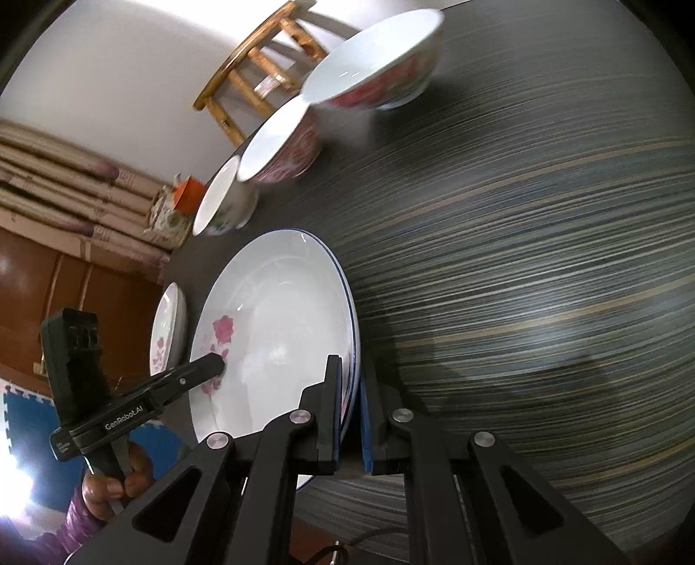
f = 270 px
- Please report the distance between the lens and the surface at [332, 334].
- 0.150 m
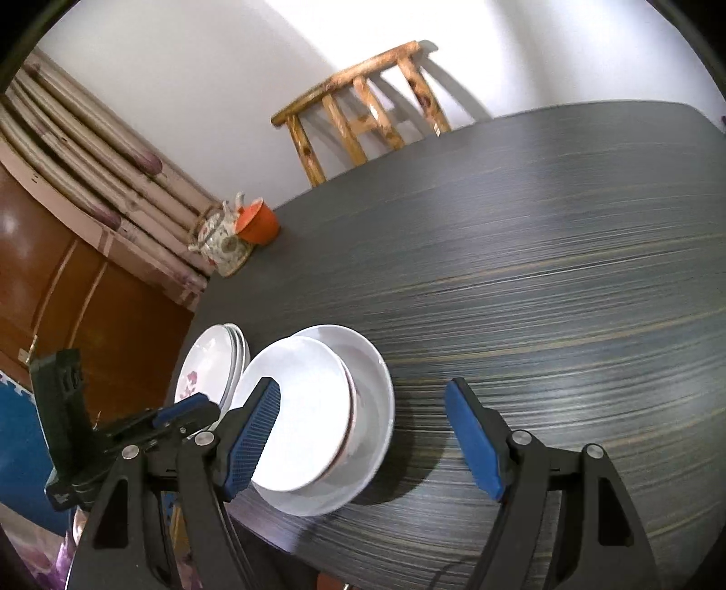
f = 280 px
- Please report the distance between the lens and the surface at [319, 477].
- 0.142 m
